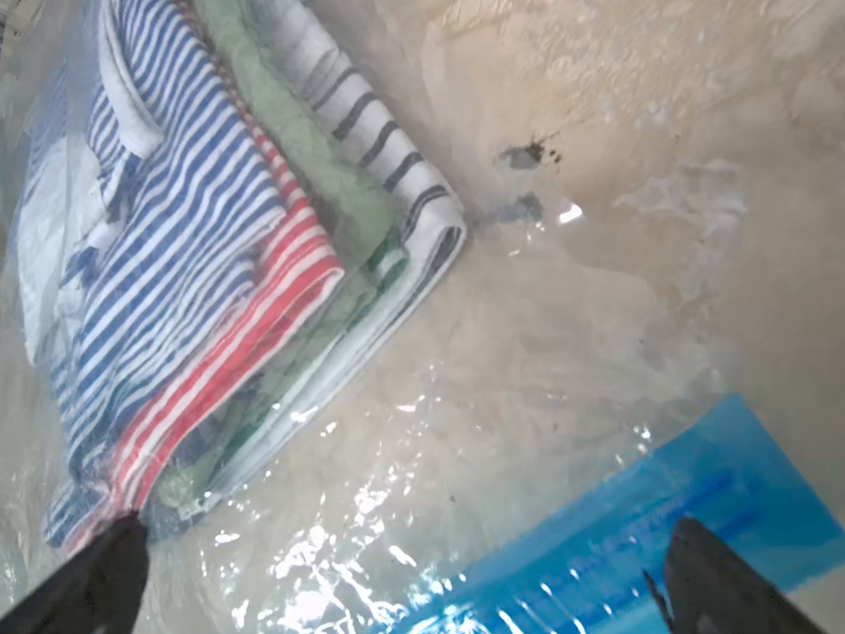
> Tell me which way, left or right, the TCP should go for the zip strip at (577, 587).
Right.
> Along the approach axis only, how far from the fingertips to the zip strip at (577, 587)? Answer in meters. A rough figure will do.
0.02 m.
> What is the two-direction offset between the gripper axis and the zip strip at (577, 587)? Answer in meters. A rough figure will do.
Right 0.04 m, down 0.04 m.
